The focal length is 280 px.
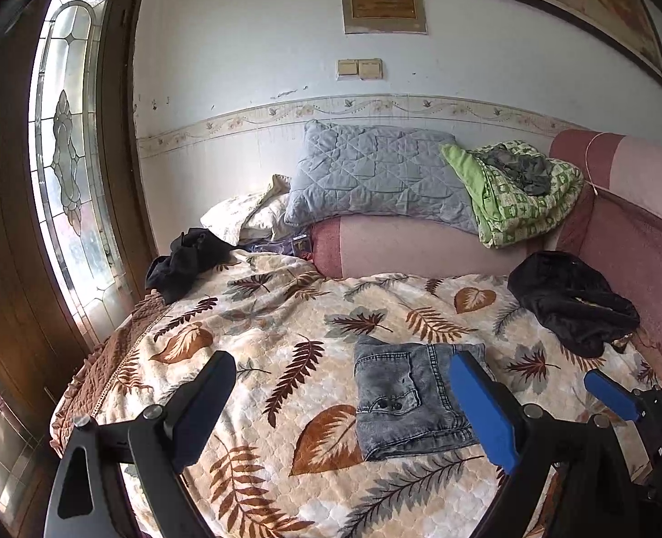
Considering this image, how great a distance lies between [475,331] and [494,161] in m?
0.59

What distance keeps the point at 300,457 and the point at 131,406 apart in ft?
1.10

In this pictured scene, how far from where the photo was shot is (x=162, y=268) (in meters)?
0.76

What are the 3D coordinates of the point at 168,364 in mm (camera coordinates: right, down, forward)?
(-349, 200, 495)

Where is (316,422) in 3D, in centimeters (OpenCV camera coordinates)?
(-2.5, 23.8, 38.5)

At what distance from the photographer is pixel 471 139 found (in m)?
0.91

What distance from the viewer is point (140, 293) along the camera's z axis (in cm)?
110.8

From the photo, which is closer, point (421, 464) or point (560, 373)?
point (421, 464)

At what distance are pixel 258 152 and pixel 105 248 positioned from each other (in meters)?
0.78

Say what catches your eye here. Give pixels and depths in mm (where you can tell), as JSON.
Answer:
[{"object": "glazed wooden door", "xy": [65, 147]}, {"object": "leaf-patterned blanket", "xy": [260, 328], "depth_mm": 588}]

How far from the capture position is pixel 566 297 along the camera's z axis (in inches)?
20.20

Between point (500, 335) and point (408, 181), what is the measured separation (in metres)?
0.50

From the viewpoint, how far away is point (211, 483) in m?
0.28

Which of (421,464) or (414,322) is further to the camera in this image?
(414,322)

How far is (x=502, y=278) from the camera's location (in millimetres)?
763

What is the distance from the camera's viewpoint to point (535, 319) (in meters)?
0.54

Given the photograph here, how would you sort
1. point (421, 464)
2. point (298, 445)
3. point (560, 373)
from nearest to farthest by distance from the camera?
point (421, 464) < point (298, 445) < point (560, 373)

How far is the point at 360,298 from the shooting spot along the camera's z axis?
724mm
